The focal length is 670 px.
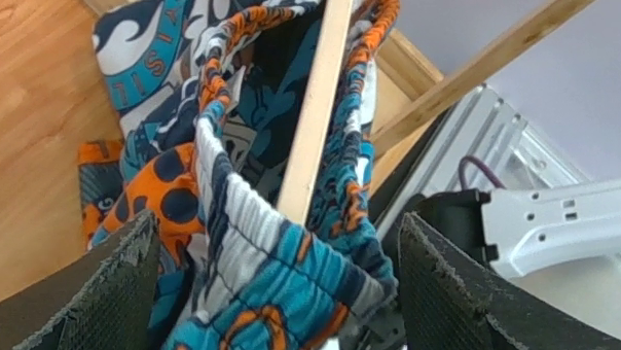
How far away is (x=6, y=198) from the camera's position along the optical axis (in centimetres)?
52.8

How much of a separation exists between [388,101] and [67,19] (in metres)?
0.352

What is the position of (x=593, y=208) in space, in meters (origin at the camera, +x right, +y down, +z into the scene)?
(0.208, 0.024, 0.502)

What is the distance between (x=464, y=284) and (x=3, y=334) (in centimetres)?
6.5

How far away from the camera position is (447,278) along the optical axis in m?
0.107

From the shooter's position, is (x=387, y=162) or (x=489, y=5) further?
(x=489, y=5)

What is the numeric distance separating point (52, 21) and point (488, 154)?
0.506m

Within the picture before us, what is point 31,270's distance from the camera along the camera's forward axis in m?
0.516

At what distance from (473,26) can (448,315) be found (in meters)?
0.732

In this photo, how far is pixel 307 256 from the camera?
13.4cm

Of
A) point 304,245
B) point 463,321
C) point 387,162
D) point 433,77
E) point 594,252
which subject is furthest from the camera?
point 433,77

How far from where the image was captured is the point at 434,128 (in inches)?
30.54

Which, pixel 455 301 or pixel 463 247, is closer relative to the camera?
pixel 455 301

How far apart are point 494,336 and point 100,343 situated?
5.6 cm

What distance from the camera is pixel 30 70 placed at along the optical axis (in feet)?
1.898

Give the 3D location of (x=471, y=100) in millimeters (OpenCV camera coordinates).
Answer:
(196, -92, 825)

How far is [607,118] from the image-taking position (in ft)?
2.591

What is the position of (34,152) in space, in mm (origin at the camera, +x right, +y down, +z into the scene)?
(-233, -19, 552)

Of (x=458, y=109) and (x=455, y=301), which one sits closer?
(x=455, y=301)

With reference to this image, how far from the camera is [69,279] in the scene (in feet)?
0.332

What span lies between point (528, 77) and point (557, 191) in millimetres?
322

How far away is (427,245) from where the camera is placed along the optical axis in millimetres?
124

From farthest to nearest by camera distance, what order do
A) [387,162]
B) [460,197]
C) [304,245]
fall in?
1. [387,162]
2. [460,197]
3. [304,245]
